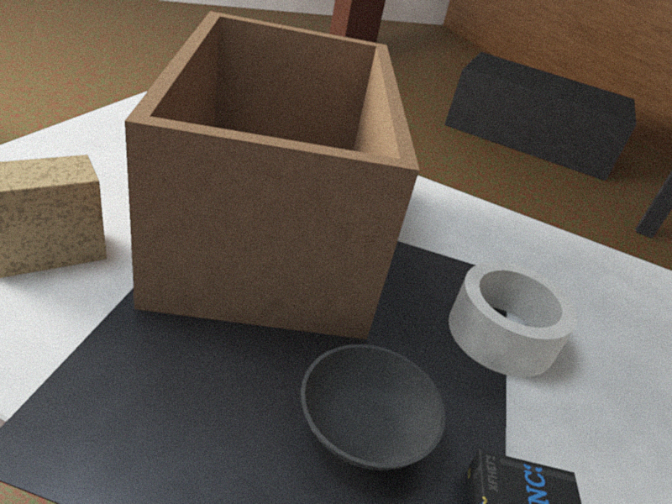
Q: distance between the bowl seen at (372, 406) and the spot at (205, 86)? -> 0.365 metres
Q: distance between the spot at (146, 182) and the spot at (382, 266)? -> 0.187 metres
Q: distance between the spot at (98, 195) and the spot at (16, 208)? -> 0.061 metres
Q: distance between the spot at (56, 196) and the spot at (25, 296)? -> 0.087 metres
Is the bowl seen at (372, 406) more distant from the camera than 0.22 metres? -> yes
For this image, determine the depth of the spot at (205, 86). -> 0.558 metres
